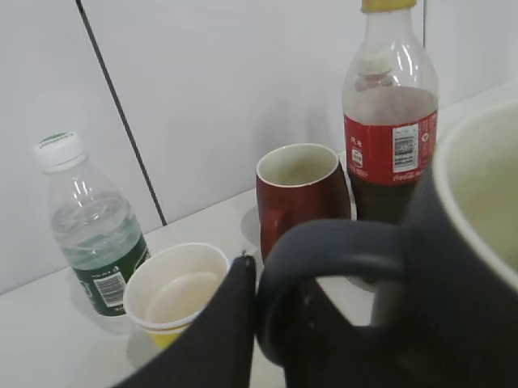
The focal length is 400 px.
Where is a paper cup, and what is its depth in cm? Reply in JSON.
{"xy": [171, 287], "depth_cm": 29.3}
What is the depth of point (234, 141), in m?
0.468
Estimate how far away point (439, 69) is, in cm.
56.3
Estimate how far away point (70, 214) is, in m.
0.294
